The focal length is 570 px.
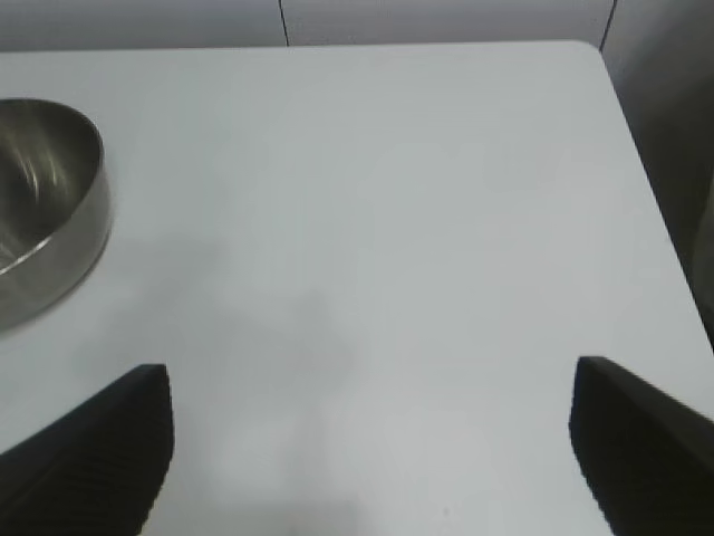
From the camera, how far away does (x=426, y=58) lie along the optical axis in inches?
25.41

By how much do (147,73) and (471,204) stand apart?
39.7 cm

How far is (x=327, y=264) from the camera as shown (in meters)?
0.45

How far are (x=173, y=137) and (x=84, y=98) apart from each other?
0.13 metres

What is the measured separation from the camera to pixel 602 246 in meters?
0.46

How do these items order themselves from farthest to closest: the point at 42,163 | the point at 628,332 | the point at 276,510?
the point at 42,163, the point at 628,332, the point at 276,510

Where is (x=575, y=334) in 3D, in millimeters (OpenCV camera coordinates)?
(150, 55, 404)

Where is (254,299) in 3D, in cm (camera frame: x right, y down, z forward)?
(-8.0, 3.3, 43.0)

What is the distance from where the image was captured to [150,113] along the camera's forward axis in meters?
0.59

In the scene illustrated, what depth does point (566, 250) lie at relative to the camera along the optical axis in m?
0.45

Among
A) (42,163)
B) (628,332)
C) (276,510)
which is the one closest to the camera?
(276,510)

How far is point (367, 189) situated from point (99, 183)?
0.705 feet

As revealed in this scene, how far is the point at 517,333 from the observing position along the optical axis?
40.5 centimetres

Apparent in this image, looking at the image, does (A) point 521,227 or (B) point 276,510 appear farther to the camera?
(A) point 521,227

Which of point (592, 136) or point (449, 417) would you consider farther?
point (592, 136)

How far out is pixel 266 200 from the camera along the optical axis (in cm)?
50.1

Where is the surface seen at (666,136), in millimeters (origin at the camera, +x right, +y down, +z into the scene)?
(413, -161, 781)

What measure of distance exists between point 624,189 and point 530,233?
0.334 ft

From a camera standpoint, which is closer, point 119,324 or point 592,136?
point 119,324

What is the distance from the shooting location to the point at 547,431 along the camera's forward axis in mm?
358

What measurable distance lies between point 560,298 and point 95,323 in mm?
341

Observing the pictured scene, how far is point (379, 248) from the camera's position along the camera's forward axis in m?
0.46

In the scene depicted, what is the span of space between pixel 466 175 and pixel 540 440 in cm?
24.5
